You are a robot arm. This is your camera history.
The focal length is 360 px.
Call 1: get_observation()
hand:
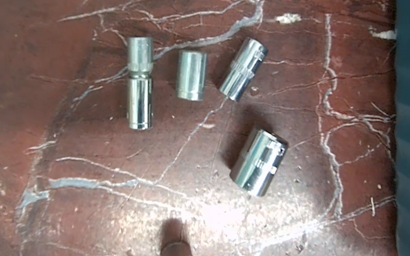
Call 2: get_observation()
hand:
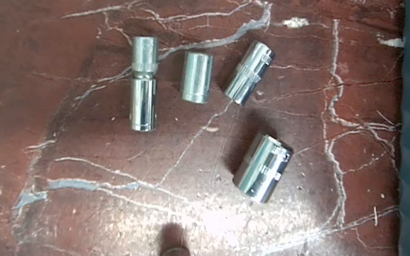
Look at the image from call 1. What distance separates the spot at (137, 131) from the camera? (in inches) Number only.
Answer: 6.3
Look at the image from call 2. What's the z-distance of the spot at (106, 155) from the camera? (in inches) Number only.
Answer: 6.2
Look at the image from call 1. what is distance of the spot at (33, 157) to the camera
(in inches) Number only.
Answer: 6.1
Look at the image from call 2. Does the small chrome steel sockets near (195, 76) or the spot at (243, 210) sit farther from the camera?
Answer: spot at (243, 210)
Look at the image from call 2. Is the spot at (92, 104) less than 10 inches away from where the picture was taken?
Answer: yep
